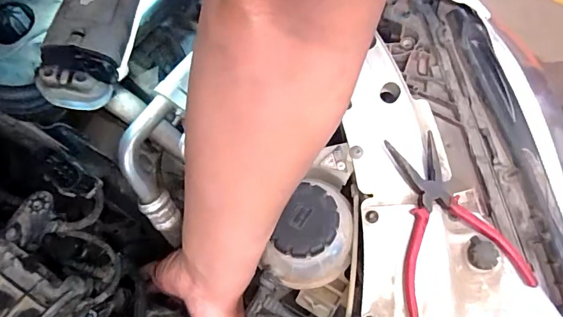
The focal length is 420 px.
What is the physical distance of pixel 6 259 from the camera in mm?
433

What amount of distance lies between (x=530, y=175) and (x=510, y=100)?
0.08m

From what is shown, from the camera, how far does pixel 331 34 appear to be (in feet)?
0.75

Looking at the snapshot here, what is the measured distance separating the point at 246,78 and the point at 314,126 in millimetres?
50

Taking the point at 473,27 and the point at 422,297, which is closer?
the point at 422,297

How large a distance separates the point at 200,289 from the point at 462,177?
0.969 feet

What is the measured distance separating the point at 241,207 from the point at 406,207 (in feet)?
0.59

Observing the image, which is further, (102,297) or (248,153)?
(102,297)

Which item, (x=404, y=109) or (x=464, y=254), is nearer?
(x=464, y=254)

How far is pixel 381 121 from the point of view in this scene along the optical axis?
0.42 metres

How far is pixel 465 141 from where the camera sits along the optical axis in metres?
0.45

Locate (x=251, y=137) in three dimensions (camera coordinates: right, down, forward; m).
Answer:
(-0.018, -0.013, 0.260)

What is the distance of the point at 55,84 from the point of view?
0.981 feet

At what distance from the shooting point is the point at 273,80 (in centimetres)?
24.5

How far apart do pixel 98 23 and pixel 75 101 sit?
0.06 metres

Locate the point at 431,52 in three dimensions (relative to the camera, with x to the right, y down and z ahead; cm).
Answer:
(17.2, -12.1, 47.0)

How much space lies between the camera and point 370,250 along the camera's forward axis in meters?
0.38

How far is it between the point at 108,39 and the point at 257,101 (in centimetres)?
14.1

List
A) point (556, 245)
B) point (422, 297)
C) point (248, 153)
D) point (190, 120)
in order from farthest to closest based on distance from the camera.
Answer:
point (556, 245)
point (422, 297)
point (190, 120)
point (248, 153)

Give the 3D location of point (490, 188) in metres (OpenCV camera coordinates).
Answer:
(0.220, 0.031, 0.426)

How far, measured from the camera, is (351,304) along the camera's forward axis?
373 mm

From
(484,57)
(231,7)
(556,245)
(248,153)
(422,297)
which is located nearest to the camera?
(231,7)

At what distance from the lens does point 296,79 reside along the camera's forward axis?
0.24 meters
